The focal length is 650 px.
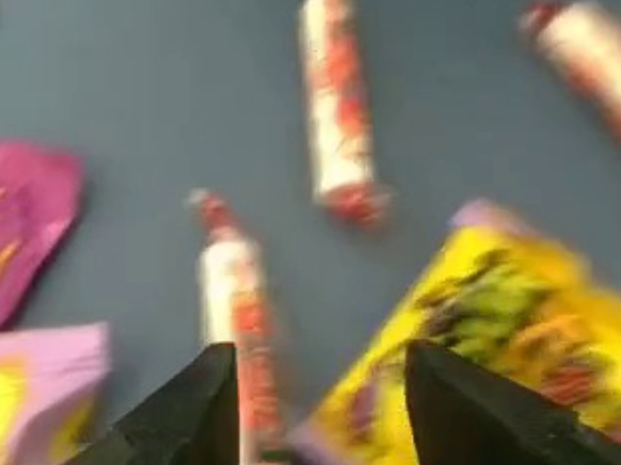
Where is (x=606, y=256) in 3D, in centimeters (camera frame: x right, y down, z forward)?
(6.4, 0.5, 14.7)

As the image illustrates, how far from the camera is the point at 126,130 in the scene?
0.583 ft

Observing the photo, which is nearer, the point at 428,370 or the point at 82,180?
the point at 428,370

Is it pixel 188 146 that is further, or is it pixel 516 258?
pixel 188 146

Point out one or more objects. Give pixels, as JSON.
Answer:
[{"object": "pink-white stick", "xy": [244, 370]}]

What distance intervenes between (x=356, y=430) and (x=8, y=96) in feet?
0.465

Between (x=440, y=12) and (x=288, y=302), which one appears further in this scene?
(x=440, y=12)

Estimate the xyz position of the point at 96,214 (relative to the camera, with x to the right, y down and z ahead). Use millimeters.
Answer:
(-56, -5, 164)

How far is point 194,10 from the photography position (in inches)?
7.84

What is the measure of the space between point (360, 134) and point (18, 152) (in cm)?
9.3

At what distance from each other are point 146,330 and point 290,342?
1.33 inches

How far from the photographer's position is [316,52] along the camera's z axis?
17.4 centimetres

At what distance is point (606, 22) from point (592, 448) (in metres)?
0.131

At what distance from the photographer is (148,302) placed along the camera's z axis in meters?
0.150

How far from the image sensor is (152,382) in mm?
140

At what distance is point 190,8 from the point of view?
20.0 cm

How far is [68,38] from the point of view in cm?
19.9

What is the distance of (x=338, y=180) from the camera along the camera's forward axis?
15.2 centimetres
